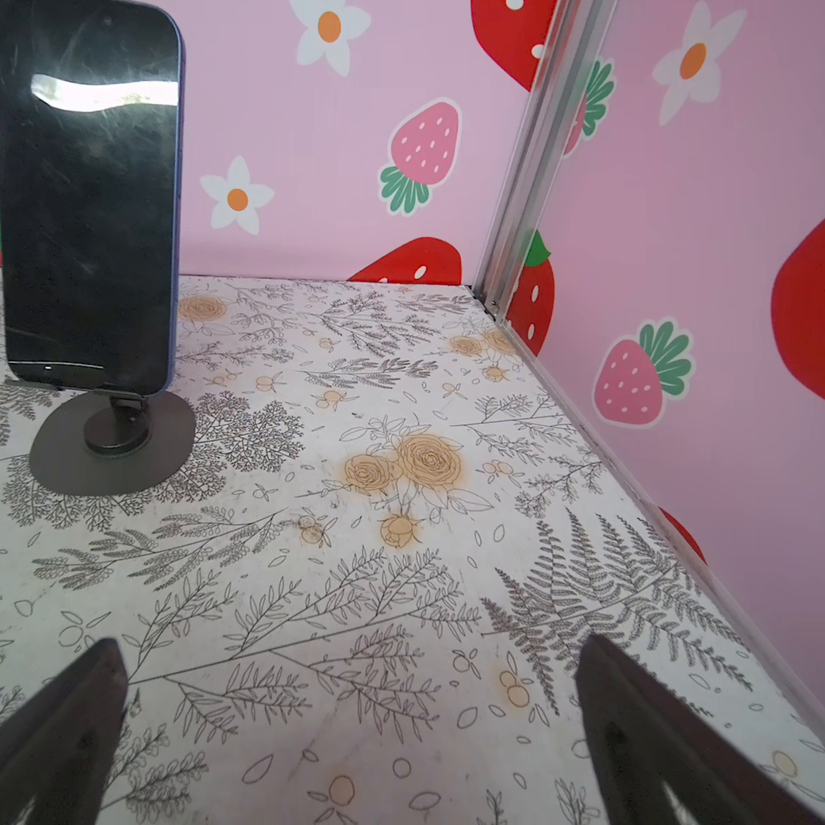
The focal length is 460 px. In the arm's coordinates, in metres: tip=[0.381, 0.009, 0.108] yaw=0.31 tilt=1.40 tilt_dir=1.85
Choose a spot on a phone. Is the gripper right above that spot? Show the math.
Phone: at (86, 58)
Spot straight below the gripper: (308, 820)
Offset right in the picture ≈ -0.110 m
Offset up in the picture ≈ 0.174 m
Picture right, in the arm's axes = (cos(yaw), sin(yaw)) = (cos(0.31), sin(0.31)) = (0.952, 0.305)
Picture up, in the arm's axes = (-sin(yaw), cos(yaw)) = (-0.305, 0.952)
Move = offset right × picture right + offset up × picture up = -0.110 × (0.952, 0.305) + 0.174 × (-0.305, 0.952) = (-0.158, 0.132) m
Goal = tip + move = (0.381, 0.009) + (-0.158, 0.132) = (0.223, 0.141) m
Distance to move = √((-0.158)² + 0.132²) = 0.206 m
Lined up (within 0.02 m)? 0.206 ≥ 0.02, so no
